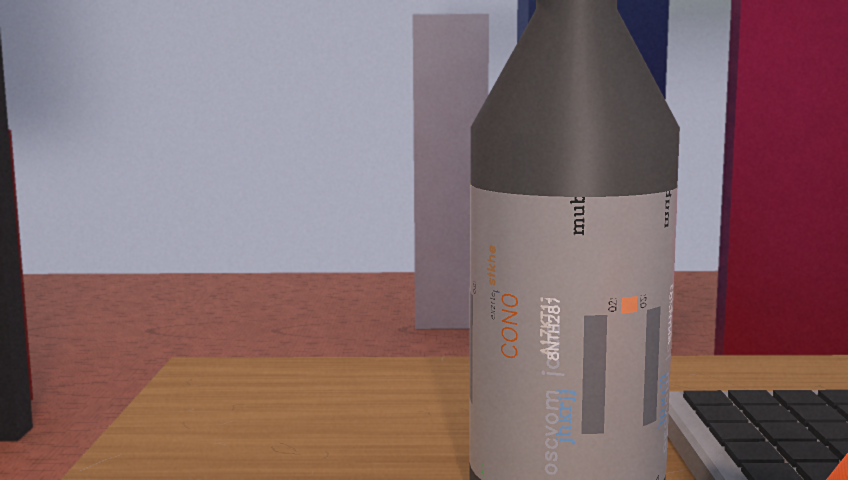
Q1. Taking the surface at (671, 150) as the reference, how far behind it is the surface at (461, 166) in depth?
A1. approximately 3.340 m

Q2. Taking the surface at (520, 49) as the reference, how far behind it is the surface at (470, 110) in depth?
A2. approximately 3.297 m

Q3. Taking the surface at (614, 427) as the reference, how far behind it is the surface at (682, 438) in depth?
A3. approximately 0.071 m

